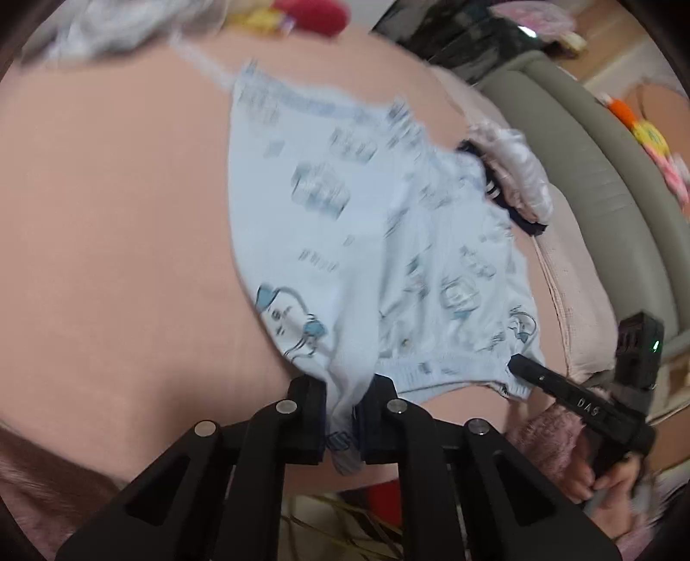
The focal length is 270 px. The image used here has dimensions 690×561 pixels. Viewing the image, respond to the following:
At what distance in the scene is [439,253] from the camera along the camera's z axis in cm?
18.3

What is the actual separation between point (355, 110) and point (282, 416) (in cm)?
26.9

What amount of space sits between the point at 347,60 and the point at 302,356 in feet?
1.578

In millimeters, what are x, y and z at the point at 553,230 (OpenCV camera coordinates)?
(487, -128, 448)

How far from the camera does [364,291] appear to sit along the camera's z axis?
0.132m

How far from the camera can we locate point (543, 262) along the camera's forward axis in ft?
1.314

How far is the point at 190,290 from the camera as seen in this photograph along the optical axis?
0.339ft

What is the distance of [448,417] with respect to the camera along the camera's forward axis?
153 millimetres

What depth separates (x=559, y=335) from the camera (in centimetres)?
32.9

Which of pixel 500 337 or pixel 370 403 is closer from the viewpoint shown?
pixel 370 403

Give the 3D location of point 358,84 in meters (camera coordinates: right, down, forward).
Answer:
(0.027, -0.286, 0.297)

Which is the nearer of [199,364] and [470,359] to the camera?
[199,364]

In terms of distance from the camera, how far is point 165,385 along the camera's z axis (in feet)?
0.275

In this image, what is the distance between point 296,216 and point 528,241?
47.1 centimetres

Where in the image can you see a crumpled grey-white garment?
(108, 29)

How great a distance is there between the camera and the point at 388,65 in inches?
18.22

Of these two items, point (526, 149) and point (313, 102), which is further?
point (526, 149)
